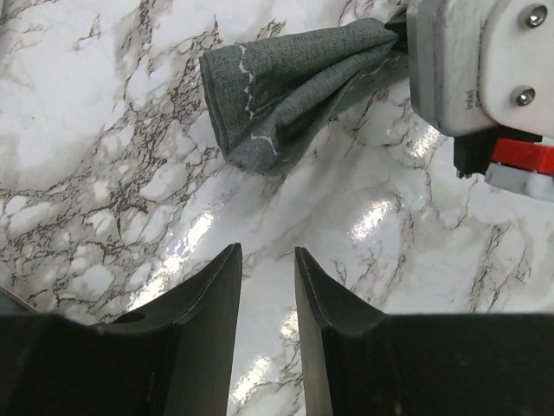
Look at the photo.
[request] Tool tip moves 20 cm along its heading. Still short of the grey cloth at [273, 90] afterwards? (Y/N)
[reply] N
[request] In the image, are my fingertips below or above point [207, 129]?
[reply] below
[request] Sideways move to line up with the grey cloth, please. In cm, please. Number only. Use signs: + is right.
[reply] +0.3
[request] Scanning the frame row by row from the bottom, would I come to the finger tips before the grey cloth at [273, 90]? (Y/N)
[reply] Y
